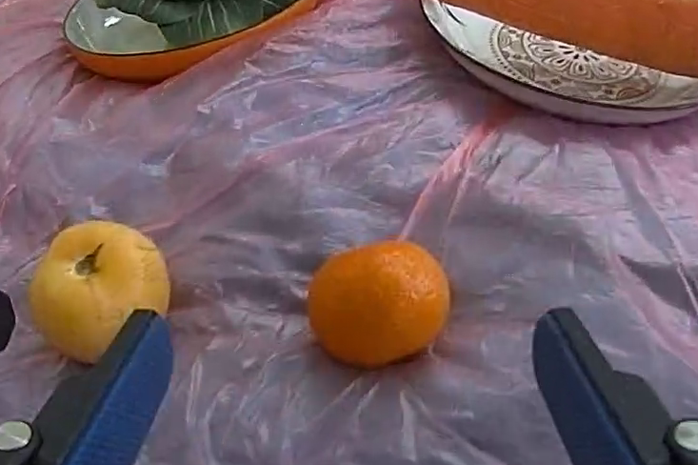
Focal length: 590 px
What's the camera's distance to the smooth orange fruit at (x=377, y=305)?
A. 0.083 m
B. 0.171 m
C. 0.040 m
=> B.
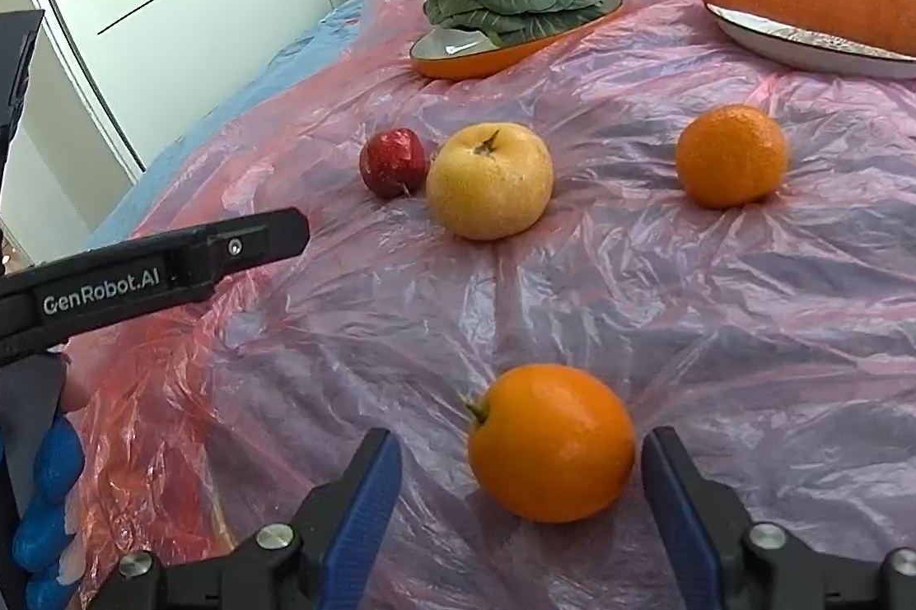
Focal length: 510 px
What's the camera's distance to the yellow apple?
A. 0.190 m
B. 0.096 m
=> A.
